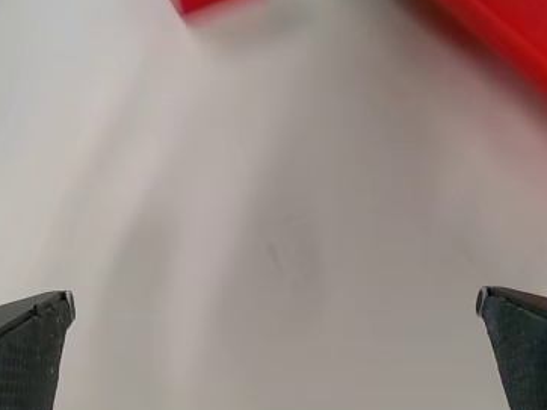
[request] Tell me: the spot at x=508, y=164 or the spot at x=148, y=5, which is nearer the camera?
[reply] the spot at x=508, y=164
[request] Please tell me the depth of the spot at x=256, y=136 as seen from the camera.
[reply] 18.7 centimetres
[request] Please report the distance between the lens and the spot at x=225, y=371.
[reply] 14.8 centimetres
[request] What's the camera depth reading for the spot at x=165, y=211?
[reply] 17.5 centimetres
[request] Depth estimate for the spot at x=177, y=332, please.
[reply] 15.6 centimetres
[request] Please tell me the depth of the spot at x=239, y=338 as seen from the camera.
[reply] 15.4 centimetres
